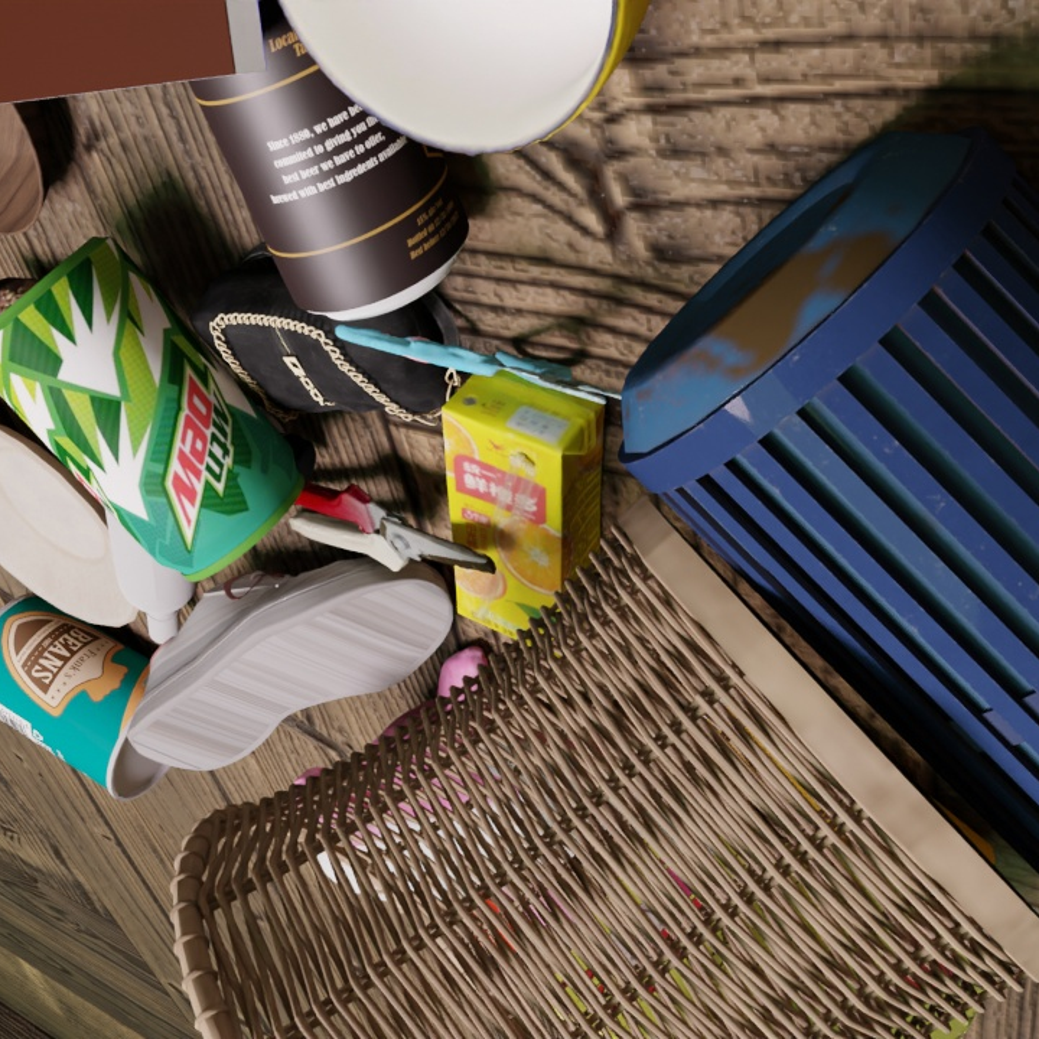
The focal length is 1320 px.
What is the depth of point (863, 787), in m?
0.554
